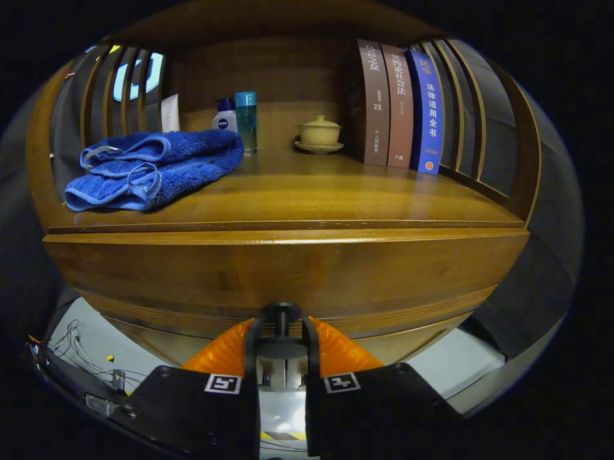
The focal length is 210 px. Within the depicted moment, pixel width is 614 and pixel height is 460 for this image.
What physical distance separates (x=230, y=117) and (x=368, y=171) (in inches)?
10.58

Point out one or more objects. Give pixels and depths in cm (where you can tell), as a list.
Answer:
- taller teal bottle [246,121]: 30.3 cm
- blue towel [154,169]
- lidded cup [320,132]: 30.9 cm
- white tube [170,113]: 26.5 cm
- countertop [317,198]: 14.4 cm
- drawer [279,275]: 11.0 cm

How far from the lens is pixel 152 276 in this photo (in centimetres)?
10.3

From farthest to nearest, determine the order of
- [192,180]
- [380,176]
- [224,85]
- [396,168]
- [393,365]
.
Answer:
[224,85] > [396,168] > [380,176] > [192,180] > [393,365]

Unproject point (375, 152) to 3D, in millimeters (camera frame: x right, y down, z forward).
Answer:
(102, -128, 273)

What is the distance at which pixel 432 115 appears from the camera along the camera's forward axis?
0.715ft

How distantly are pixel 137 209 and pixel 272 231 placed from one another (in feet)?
0.366

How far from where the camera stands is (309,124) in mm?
311

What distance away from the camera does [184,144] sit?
148 mm

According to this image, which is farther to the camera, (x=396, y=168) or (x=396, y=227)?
(x=396, y=168)

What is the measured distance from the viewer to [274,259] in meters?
0.104

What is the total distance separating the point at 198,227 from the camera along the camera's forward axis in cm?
10.7

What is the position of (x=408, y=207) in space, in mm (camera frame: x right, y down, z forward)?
(72, -19, 136)

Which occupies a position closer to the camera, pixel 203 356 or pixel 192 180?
pixel 203 356

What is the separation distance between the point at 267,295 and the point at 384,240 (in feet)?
0.248

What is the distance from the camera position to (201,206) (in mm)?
129

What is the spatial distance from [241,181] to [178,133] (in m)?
0.084

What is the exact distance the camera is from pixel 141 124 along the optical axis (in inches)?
9.33
